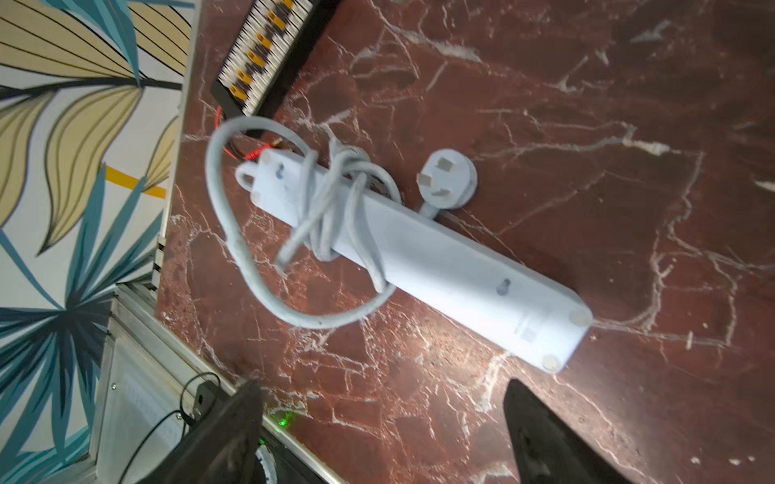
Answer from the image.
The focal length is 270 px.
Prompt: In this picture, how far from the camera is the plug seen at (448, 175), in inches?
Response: approximately 7 inches

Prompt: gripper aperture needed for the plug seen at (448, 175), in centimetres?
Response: approximately 4 centimetres

